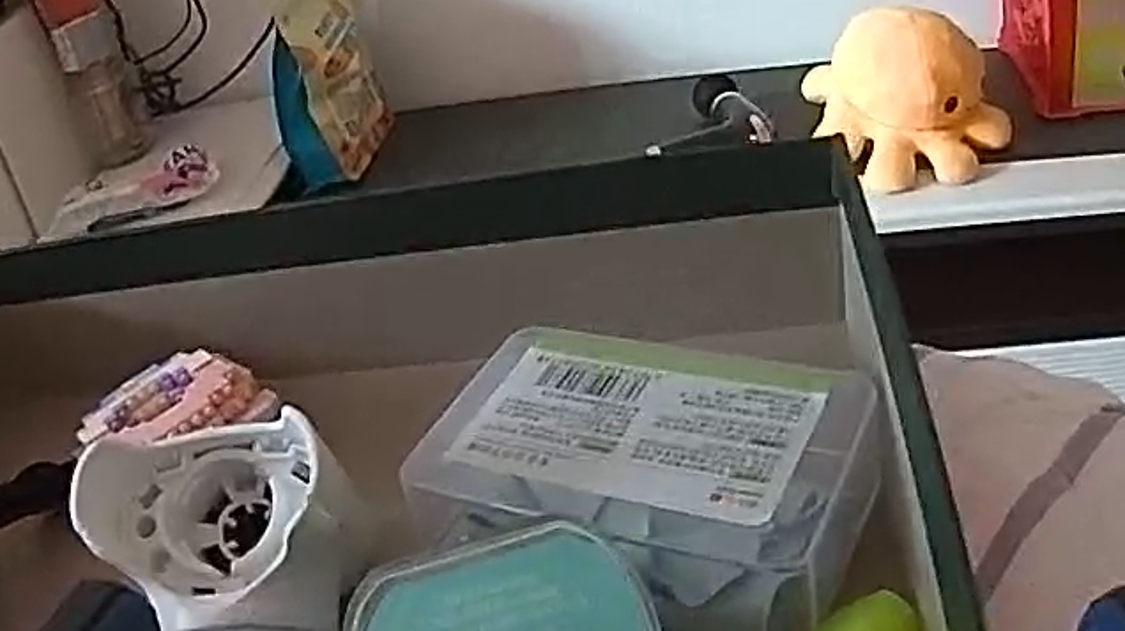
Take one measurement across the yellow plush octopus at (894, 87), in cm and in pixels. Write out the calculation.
Physical size ~ 18.0 cm
Endpoints: (842, 31), (975, 174)
Size in pixels = sqrt((975 - 842)**2 + (174 - 31)**2) = 195 px
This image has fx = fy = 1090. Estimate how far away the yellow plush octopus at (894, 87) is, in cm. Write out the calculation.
Depth = focal length * physical size / size in pixels = 1090 * 18.0 / 195 = 100.6 cm
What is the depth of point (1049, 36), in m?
0.992
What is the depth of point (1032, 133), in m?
1.012
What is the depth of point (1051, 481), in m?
0.229
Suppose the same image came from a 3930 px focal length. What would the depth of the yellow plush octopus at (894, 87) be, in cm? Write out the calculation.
Depth = focal length * physical size / size in pixels = 3930 * 18.0 / 195 = 362.8 cm
